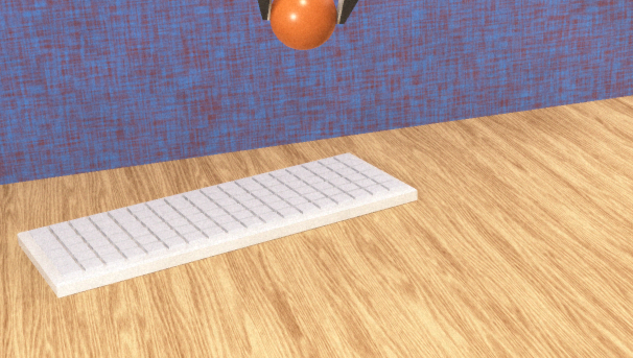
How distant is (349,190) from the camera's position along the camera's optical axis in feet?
3.484

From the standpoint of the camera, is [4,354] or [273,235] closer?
[4,354]

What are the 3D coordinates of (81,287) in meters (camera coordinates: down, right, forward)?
(0.091, -0.197, 0.924)

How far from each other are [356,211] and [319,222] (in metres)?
0.041

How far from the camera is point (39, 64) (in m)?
1.144

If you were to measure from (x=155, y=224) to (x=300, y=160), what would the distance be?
236 millimetres

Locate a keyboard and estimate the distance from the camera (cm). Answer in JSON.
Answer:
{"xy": [208, 222], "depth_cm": 100.8}

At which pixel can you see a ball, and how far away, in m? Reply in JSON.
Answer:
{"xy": [303, 16], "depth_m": 0.710}

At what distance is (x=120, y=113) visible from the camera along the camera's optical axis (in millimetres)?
1185

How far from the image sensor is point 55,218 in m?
1.081

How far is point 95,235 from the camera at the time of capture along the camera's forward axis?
0.995 meters

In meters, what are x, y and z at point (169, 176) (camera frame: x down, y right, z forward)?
(-0.002, -0.156, 1.171)

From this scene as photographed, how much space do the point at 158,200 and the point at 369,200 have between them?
0.204 m

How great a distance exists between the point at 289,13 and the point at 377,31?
0.527 metres

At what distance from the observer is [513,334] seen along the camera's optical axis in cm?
82.2

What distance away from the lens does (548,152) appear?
1.175 m

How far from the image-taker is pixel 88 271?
0.932 metres
